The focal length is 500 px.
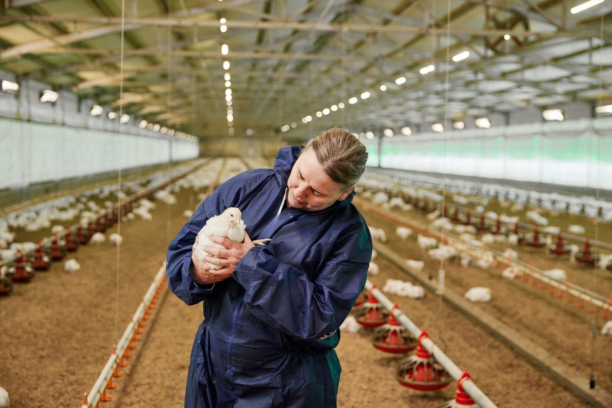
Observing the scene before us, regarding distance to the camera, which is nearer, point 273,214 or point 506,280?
point 273,214

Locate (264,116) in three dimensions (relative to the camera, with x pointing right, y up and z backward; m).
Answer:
(-0.96, 2.04, -11.78)

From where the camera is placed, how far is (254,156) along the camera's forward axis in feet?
24.7

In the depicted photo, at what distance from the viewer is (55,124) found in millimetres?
4363

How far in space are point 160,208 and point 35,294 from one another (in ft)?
20.4

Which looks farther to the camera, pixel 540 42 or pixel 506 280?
pixel 540 42

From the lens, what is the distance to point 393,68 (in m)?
12.1

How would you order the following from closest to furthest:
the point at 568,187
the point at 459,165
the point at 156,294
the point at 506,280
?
the point at 156,294, the point at 506,280, the point at 568,187, the point at 459,165

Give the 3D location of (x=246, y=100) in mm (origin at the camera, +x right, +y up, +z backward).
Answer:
(-1762, 3041, -14852)

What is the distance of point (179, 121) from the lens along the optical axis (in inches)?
422

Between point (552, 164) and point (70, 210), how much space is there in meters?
7.48

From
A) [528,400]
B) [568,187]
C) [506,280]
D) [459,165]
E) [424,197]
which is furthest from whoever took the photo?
[424,197]

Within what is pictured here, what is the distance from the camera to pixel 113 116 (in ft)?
19.9

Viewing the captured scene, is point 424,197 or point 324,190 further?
point 424,197

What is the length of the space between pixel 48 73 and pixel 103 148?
1.98 meters

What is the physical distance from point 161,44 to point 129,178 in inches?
106

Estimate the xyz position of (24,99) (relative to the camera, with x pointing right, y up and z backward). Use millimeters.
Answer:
(-1946, 721, -3484)

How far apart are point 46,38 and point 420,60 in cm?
699

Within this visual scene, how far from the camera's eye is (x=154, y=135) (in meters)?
9.95

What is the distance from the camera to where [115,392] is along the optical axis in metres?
3.08

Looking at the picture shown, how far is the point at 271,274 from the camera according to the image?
1.15 meters

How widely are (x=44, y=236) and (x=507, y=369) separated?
5.38m

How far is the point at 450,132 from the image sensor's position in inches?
368
